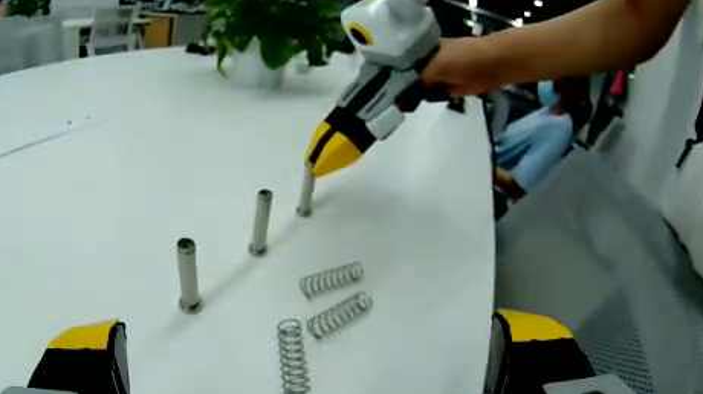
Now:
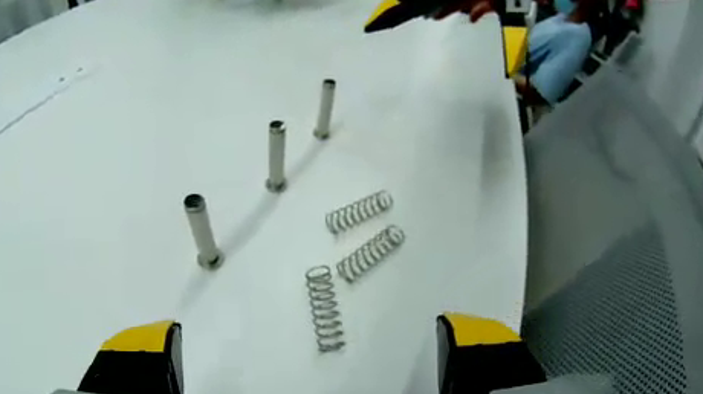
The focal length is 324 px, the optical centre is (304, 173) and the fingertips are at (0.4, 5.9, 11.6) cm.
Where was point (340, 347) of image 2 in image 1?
[304, 393]
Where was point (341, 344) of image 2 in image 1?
[306, 390]
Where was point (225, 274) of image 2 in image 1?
[203, 319]
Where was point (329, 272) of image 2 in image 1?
[299, 326]
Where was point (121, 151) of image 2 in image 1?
[116, 197]
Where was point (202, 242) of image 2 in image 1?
[186, 285]
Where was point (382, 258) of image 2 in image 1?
[350, 320]
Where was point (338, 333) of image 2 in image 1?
[304, 380]
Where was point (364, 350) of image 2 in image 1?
out of view
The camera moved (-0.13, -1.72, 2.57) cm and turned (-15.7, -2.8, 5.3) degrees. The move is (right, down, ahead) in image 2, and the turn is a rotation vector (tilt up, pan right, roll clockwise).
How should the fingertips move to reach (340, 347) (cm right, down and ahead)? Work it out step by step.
Same point in image 1: (304, 393)
Lens distortion: too large to triangulate
Estimated depth: about 16.7 cm
Right of the camera: about 2.1 cm
Down from the camera: about 10.1 cm
From the fingertips = (right, down, depth) - fingertips = (2.1, 10.1, 16.7) - (0.4, 5.9, 11.6) = (1.7, 4.2, 5.1) cm
Between the fingers? no
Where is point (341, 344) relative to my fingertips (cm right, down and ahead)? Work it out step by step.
Same point in image 1: (306, 390)
Lens distortion: too large to triangulate
Estimated depth: about 16.7 cm
Right of the camera: about 2.1 cm
Down from the camera: about 9.9 cm
From the fingertips = (right, down, depth) - fingertips = (2.1, 9.9, 16.7) - (0.4, 5.9, 11.6) = (1.7, 4.0, 5.1) cm
Between the fingers? no
